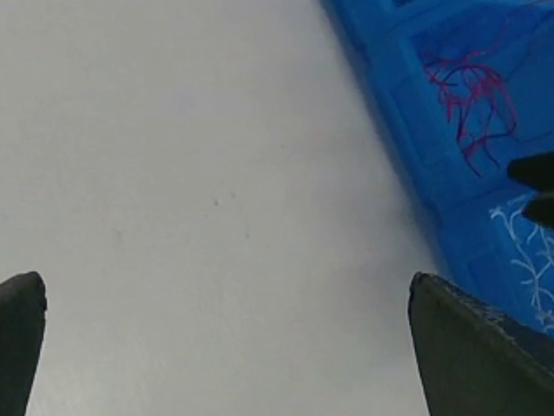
<question>Work out how far the point at <358, 402> is from the camera's viewpoint. Answer in cm. Roughly is fine. Answer in JSON.</question>
<answer>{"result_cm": 45}</answer>
<question>The point at <472, 141> vs the point at <377, 42>: is the first one nearer the camera? Answer in JSON.</question>
<answer>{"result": false}</answer>
<question>From this vantage point, how far off is the point at <459, 35>? Answer in cm. Roughly is fine. Answer in JSON.</question>
<answer>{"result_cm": 61}</answer>
<question>I want to know how far the point at <377, 42> is from the point at <377, 397>. Answer in cm. Roughly is fine. Answer in JSON.</question>
<answer>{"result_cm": 28}</answer>
<question>From where this photo was taken, how far away is the point at <293, 103>? Answer in cm. Roughly is fine. Answer in JSON.</question>
<answer>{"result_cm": 52}</answer>
